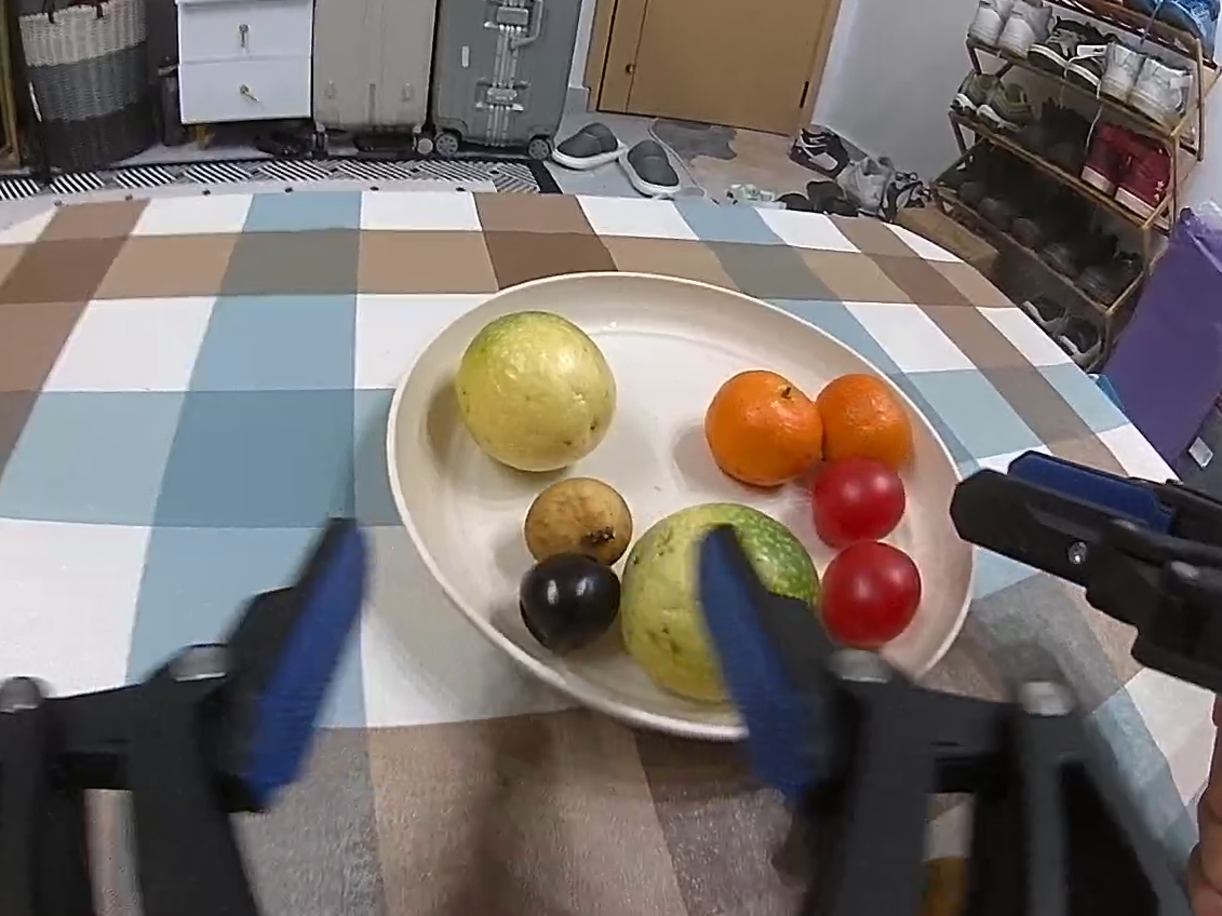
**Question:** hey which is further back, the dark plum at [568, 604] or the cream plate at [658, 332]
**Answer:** the cream plate

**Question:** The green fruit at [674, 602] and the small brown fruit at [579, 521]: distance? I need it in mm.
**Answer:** about 45 mm

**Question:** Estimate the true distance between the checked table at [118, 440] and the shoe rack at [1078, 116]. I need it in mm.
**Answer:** about 1947 mm

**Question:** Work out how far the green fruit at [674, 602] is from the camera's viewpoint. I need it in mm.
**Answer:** about 144 mm

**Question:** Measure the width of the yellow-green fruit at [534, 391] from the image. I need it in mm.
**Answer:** about 50 mm

